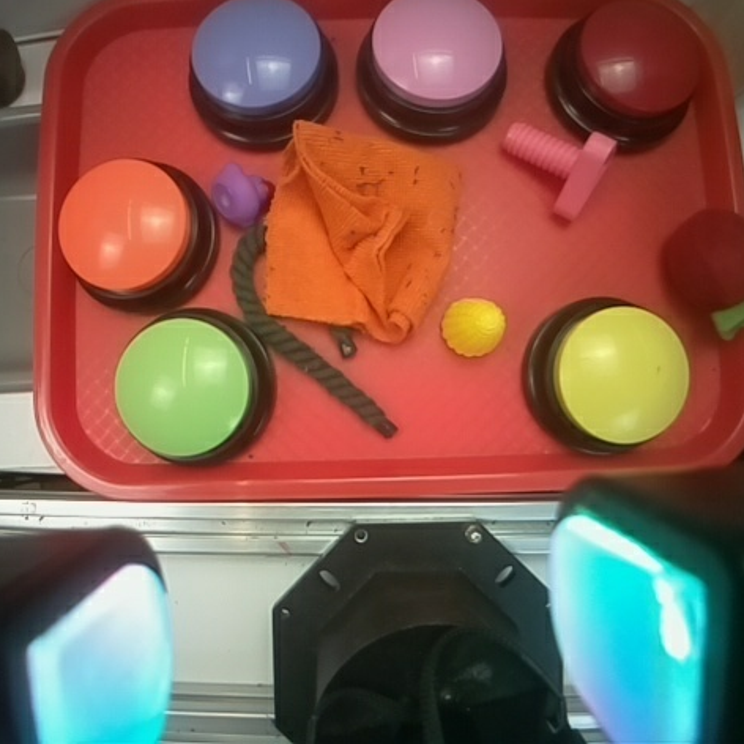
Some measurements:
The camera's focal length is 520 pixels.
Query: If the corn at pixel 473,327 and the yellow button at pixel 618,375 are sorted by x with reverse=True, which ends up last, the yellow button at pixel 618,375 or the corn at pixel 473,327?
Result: The corn
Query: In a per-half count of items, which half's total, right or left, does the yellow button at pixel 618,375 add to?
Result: Right
